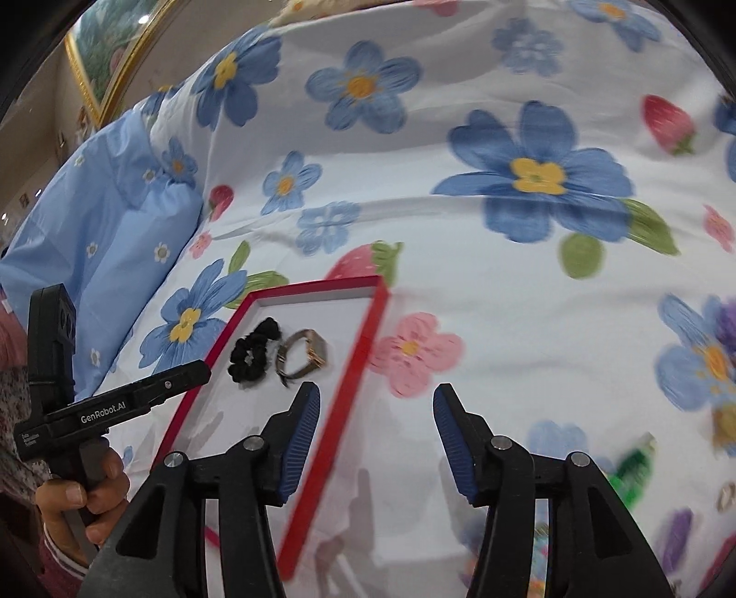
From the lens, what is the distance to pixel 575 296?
0.651 ft

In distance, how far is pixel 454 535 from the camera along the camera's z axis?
0.432 feet

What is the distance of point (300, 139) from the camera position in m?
0.419

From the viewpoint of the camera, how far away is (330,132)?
39.5cm

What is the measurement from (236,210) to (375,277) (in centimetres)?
44.4

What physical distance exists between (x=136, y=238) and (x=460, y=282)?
0.732 metres

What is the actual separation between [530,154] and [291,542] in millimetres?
493

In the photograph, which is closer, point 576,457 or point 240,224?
point 576,457

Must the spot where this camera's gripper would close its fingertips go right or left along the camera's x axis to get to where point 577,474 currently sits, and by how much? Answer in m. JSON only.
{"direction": "right", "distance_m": 0.058}

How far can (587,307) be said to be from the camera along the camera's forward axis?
0.619 ft

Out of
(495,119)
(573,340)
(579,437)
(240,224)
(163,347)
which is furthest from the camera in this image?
(240,224)

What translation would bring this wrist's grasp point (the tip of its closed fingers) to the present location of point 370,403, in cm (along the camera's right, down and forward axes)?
(-0.4, 3.3, 8.9)

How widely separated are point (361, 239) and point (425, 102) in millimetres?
237

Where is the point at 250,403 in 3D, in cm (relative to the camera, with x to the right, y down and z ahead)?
(-12.7, 9.0, 26.5)

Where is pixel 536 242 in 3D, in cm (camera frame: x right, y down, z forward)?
(16.5, -7.5, 24.7)

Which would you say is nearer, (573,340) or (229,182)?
(573,340)

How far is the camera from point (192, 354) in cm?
35.1

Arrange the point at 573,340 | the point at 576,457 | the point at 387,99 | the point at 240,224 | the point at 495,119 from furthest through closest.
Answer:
the point at 240,224 → the point at 387,99 → the point at 495,119 → the point at 573,340 → the point at 576,457

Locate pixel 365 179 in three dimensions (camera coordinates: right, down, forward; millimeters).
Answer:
(-12, -211, 405)

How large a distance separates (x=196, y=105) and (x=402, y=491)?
0.748 m

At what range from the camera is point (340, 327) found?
0.947 feet

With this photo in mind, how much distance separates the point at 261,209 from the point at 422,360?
0.449 m

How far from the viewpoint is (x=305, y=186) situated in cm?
45.0

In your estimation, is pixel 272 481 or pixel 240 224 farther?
pixel 240 224

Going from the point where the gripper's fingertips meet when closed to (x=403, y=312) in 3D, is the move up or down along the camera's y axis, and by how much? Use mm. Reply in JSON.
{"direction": "up", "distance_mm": 40}

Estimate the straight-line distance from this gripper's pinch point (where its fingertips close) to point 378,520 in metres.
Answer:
0.103

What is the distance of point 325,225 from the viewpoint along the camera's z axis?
0.398 metres
